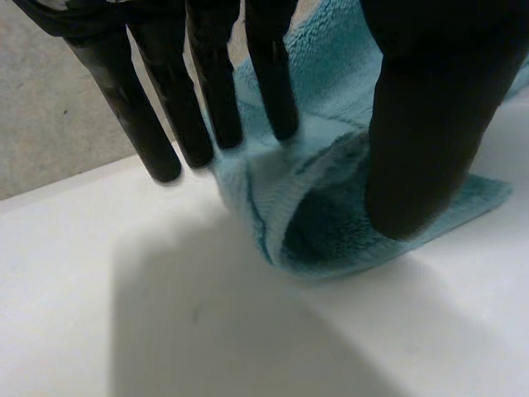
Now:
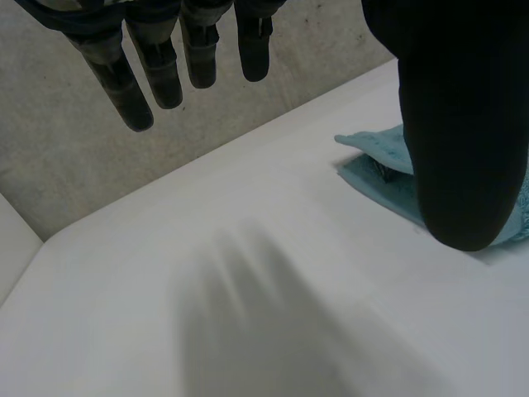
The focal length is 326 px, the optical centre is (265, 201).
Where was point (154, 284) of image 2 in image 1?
out of view
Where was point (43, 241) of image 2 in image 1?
out of view
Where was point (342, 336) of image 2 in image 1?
out of view
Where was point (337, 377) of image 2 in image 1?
out of view
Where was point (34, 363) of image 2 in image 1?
out of view
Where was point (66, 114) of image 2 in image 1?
out of view
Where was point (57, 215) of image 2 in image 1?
out of view
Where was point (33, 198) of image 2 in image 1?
out of view
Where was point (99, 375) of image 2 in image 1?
out of view
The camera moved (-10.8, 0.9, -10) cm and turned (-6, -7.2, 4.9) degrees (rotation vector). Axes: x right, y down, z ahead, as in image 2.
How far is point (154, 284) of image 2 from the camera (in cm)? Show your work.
In image 1: out of view, so can't triangulate
Depth ≈ 32.3 cm
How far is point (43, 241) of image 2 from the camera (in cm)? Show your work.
In image 1: out of view, so can't triangulate
Depth ≈ 61.6 cm
